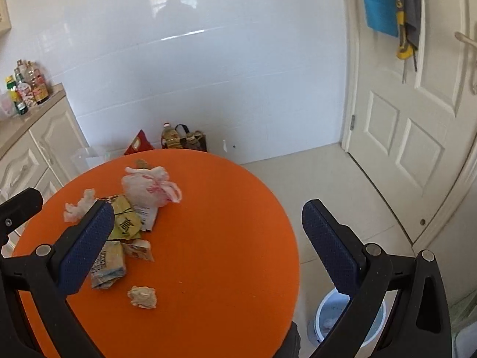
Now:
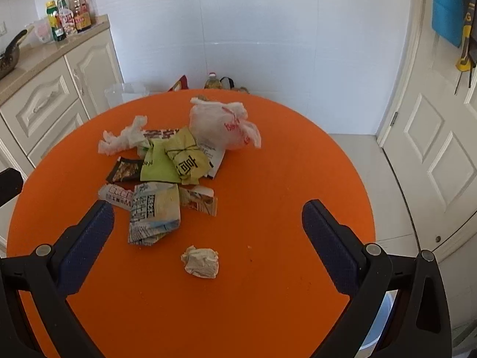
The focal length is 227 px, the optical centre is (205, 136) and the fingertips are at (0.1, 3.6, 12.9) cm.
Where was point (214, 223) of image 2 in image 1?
[152, 266]
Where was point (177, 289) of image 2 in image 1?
[130, 318]
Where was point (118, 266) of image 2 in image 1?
[88, 306]
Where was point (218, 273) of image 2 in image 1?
[157, 304]
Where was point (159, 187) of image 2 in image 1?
[107, 245]
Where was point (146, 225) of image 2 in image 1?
[101, 274]
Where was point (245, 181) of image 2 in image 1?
[175, 229]
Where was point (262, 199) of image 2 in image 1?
[189, 242]
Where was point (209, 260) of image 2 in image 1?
[148, 295]
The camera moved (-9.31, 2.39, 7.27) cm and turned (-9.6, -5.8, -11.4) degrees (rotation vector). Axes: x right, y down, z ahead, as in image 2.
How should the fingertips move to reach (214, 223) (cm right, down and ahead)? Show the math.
Same point in image 1: (152, 266)
Lens distortion: too large to triangulate
Estimated depth ≈ 26.7 cm
Right of the camera ≈ 1.1 cm
Down from the camera ≈ 10.8 cm
Offset = (right, down, depth) − fingertips = (1.1, 10.8, 26.7) − (0.1, 3.6, 12.9) = (1.0, 7.2, 13.8) cm
Between the fingers? no
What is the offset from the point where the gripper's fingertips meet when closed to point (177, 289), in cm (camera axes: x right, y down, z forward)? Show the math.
Same point in image 1: (130, 318)
Lens distortion: too large to triangulate
Estimated depth ≈ 20.4 cm
Right of the camera ≈ -3.0 cm
Down from the camera ≈ 16.5 cm
Offset = (right, down, depth) − fingertips = (-3.0, 16.5, 20.4) − (0.1, 3.6, 12.9) = (-3.1, 12.9, 7.5) cm
Between the fingers? no
